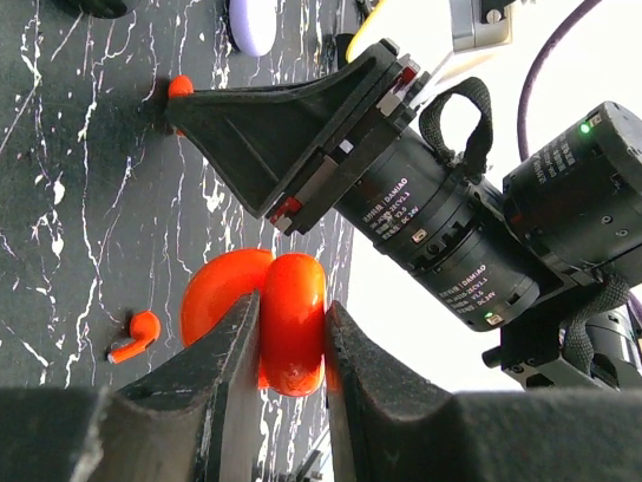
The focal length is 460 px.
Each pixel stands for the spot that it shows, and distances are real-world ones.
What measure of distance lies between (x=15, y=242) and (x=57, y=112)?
54 mm

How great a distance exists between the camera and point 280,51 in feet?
1.34

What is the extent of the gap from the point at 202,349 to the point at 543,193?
159 mm

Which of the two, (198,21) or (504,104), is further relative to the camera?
(504,104)

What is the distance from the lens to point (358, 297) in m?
0.85

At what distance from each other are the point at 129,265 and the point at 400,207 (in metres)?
0.14

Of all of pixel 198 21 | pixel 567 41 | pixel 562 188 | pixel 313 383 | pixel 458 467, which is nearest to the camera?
pixel 458 467

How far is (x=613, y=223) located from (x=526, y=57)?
72.3 cm

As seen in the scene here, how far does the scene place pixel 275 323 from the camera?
13.4 cm

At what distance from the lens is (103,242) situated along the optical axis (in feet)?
0.69

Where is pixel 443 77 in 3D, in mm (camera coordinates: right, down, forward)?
(53, -71, 204)

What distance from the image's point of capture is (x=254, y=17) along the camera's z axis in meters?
0.31

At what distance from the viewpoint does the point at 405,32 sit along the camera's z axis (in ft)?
2.10

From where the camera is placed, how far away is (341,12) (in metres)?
0.60

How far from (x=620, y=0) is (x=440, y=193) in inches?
31.05

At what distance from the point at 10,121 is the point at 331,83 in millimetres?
125

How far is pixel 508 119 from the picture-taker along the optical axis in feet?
2.64

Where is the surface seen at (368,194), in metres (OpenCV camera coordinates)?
(0.022, -0.022, 0.221)

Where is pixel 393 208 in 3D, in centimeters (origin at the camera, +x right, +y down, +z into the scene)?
(3.4, -1.5, 22.1)

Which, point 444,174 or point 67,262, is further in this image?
point 444,174

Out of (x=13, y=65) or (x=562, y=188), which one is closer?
(x=13, y=65)

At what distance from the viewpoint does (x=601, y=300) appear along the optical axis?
209mm

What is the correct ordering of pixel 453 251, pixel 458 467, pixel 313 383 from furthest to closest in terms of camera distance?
pixel 453 251 → pixel 313 383 → pixel 458 467
